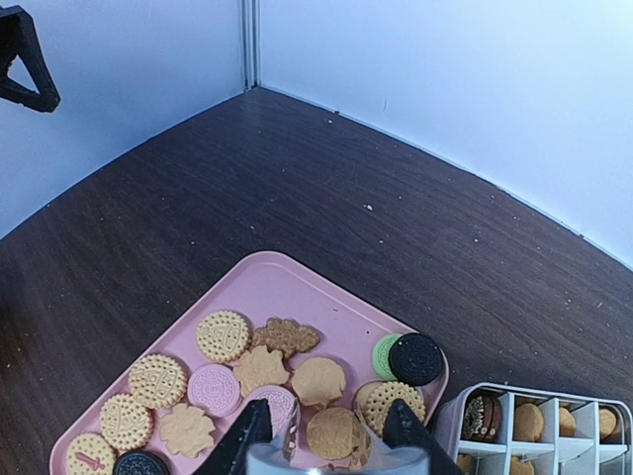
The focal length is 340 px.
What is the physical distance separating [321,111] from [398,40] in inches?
7.33

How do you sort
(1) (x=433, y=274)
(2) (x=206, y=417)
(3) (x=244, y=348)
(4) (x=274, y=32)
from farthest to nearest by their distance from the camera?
(4) (x=274, y=32), (1) (x=433, y=274), (3) (x=244, y=348), (2) (x=206, y=417)

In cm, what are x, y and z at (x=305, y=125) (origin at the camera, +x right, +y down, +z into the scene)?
(-2.6, -18.0, 53.0)

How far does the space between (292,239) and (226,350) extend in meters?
0.145

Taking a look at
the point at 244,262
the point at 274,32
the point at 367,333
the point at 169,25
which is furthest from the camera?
the point at 274,32

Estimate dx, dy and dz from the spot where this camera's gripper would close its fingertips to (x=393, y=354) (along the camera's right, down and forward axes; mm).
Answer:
(56, 42, 163)

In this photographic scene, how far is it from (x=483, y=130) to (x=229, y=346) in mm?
451

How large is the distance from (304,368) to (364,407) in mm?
56

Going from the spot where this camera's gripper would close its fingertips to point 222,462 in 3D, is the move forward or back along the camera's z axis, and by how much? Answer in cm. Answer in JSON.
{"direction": "back", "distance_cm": 3.3}

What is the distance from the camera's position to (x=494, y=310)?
0.315m

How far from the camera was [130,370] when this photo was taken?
0.231 m

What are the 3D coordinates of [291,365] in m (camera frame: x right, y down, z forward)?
(-0.024, 0.106, 0.258)

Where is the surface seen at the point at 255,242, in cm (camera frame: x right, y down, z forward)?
(-7.0, 0.8, 35.5)

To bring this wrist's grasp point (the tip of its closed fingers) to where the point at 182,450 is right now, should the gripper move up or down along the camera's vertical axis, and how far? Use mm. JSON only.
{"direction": "down", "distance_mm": 102}

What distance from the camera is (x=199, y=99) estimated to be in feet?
1.938

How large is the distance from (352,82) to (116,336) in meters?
0.521

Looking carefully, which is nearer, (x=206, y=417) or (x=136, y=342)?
(x=206, y=417)

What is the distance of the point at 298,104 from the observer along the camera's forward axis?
1.914 feet

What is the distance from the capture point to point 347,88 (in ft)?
1.836

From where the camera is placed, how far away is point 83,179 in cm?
41.0

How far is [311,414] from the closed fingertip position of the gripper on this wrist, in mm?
162

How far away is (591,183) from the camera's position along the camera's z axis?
378 mm

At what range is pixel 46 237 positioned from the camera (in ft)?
1.089

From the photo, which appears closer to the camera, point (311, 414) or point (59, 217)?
point (311, 414)

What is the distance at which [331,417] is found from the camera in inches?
9.01

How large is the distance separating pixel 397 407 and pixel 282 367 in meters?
0.182
